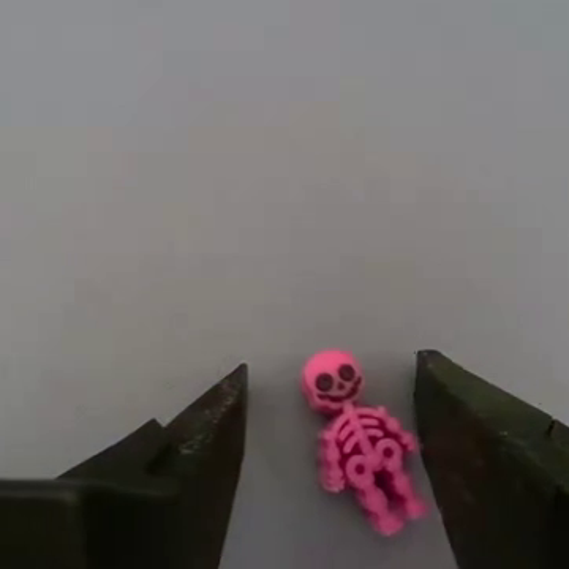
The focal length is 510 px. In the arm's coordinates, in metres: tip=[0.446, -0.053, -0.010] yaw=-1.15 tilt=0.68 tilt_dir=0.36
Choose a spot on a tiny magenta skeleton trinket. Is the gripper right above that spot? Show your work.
Tiny magenta skeleton trinket: at (356, 443)
Spot straight below the gripper: (315, 378)
Offset right in the picture ≈ 0.006 m
Offset up in the picture ≈ -0.014 m
Picture right, in the arm's axes = (cos(yaw), sin(yaw)) = (cos(-1.15), sin(-1.15)) = (0.408, -0.913)
Picture up, in the arm's axes = (-sin(yaw), cos(yaw)) = (0.913, 0.408)
Move = offset right × picture right + offset up × picture up = 0.006 × (0.408, -0.913) + (-0.014) × (0.913, 0.408) = (-0.010, -0.011) m
Goal = tip + move = (0.446, -0.053) + (-0.010, -0.011) = (0.436, -0.064) m
Distance to move = √((-0.010)² + (-0.011)²) = 0.015 m
Lined up (within 0.02 m)? 0.015 < 0.02, so yes
